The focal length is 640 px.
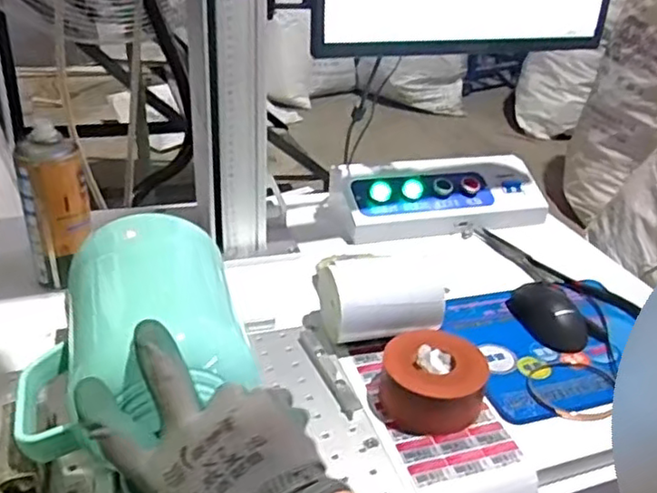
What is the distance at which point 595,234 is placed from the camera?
48.52 inches

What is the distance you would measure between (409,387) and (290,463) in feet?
0.714

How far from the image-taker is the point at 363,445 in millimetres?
547

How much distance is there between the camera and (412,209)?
905 millimetres

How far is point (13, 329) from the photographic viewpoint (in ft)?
2.171

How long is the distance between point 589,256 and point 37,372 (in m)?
0.757

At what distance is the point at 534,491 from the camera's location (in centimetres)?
53.6

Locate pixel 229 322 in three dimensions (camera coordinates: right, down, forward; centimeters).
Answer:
(-7.3, 5.8, 49.9)

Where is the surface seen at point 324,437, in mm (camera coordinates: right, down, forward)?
(0, 165, 554)

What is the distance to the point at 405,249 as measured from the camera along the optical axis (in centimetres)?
84.7

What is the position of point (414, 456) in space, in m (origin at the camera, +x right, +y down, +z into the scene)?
(0.076, 0.181, 0.543)

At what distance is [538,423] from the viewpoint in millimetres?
584

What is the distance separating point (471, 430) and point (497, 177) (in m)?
0.516

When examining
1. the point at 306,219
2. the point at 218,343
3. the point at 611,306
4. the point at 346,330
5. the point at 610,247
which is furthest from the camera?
the point at 610,247

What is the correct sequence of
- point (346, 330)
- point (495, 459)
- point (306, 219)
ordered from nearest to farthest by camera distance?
point (495, 459) < point (346, 330) < point (306, 219)

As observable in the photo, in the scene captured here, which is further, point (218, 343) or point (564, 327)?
point (564, 327)

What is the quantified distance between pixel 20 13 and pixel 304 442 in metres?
2.202

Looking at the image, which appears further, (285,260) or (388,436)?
(285,260)

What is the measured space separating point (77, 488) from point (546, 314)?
1.617 ft

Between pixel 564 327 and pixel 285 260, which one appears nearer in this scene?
pixel 564 327

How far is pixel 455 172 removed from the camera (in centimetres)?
95.1

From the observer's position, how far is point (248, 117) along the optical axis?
2.442 feet

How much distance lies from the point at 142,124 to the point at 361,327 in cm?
147.0
